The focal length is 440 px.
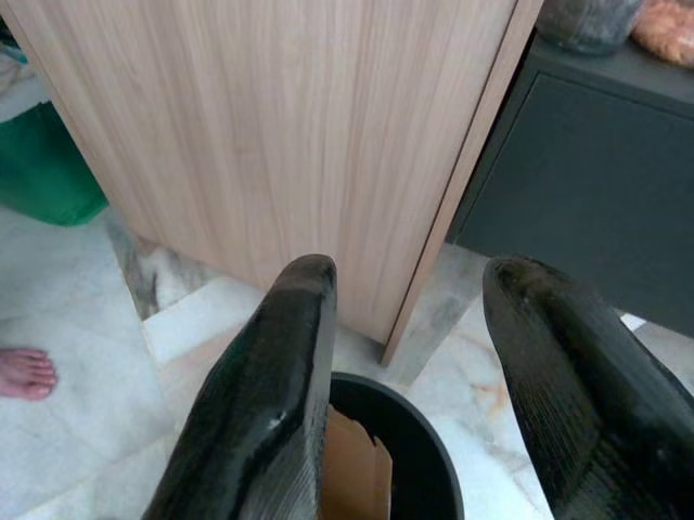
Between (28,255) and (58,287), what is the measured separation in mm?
116

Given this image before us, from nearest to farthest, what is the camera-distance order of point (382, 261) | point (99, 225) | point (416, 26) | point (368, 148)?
point (416, 26) < point (368, 148) < point (382, 261) < point (99, 225)

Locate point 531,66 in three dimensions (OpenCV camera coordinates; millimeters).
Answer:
(200, -200, 457)

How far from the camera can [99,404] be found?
2.514ft

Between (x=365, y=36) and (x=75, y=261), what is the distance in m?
0.836

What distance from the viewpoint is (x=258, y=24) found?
15.31 inches

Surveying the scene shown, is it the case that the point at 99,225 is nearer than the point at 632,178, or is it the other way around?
the point at 632,178

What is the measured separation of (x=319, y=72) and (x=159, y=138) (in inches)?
11.59

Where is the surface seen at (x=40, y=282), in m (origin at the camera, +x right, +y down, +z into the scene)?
(-0.620, 0.055, 0.890)

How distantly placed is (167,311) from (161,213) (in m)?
0.218

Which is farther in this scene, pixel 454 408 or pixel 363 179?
pixel 454 408

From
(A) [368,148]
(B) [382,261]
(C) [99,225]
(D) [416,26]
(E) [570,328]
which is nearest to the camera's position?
(E) [570,328]

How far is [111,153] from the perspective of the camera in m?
0.673

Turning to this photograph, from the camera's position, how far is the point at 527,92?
0.476 metres

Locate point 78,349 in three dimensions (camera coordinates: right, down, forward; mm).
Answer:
(-499, 178, 820)

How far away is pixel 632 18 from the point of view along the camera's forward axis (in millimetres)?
449

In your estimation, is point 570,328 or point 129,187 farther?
point 129,187

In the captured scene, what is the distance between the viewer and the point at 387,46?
0.351 metres

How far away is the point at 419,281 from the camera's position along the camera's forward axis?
57.0 centimetres

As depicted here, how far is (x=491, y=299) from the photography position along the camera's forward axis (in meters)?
0.095

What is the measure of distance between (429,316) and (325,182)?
18.59 inches

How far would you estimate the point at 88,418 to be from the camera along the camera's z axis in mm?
752

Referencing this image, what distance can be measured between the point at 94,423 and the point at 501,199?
2.486 feet
